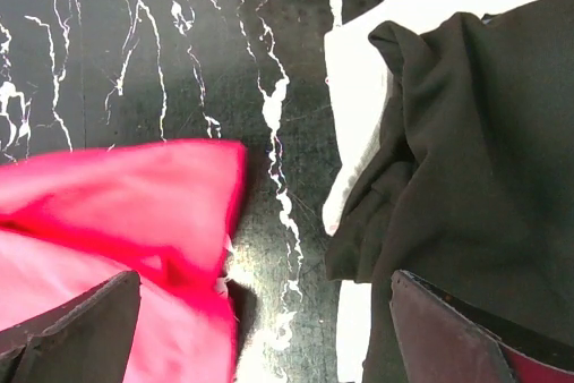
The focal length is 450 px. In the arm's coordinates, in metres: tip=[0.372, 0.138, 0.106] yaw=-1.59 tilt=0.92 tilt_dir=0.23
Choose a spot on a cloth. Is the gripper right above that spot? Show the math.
Cloth: pixel (42, 228)
Where the gripper would land: (319, 262)
Error right in the image ≈ -0.174 m
Error up in the image ≈ 0.021 m
Image right, in the arm's axes = (cos(yaw), sin(yaw)) = (cos(-1.59), sin(-1.59)) = (-0.019, -1.000)
Image up, in the arm's axes = (-sin(yaw), cos(yaw)) = (1.000, -0.019)
Move = error right × image right + error up × image up = -0.174 × (-0.019, -1.000) + 0.021 × (1.000, -0.019) = (0.024, 0.174) m
Goal = tip + move = (0.372, 0.138) + (0.024, 0.174) = (0.396, 0.312) m
Distance to move = √(0.024² + 0.174²) = 0.176 m
Lined up (within 0.02 m)? 0.176 ≥ 0.02, so no
